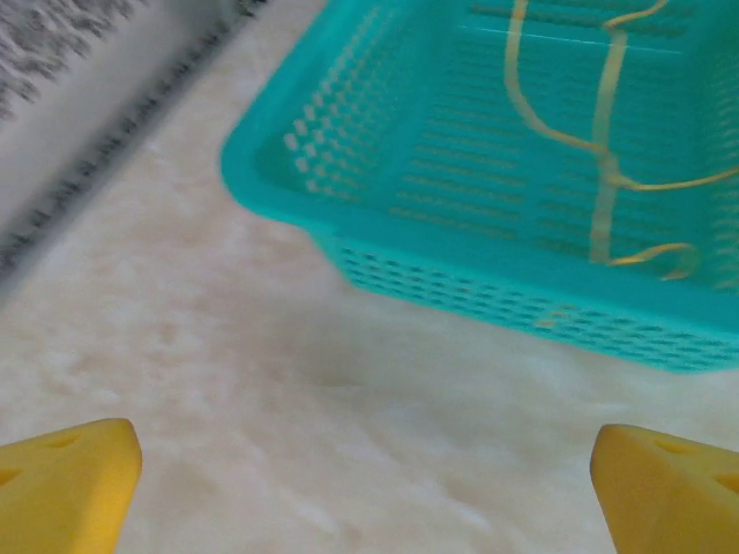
- How should I move — left/right, up/down — so the gripper aims at the teal basket at (386, 143)?
- 1.4cm right / 2.0cm up
- Find the distance between the teal basket at (386, 143) and the camera.
- 30.8cm
